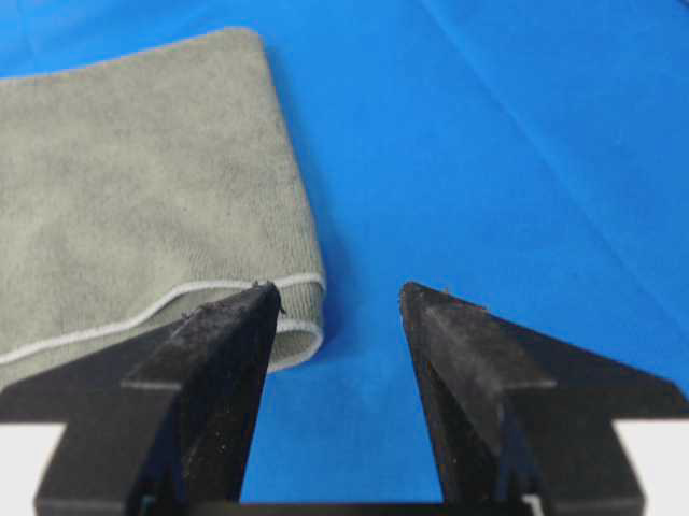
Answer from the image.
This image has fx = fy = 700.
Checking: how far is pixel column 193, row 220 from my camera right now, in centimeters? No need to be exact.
40 cm
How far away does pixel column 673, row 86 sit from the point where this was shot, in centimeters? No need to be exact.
43 cm
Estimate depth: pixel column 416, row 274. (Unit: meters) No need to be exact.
0.38 m
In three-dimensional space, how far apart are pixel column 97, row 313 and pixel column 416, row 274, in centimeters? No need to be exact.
17 cm
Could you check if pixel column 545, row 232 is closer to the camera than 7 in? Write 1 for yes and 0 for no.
0
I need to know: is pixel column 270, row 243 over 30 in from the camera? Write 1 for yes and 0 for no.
0
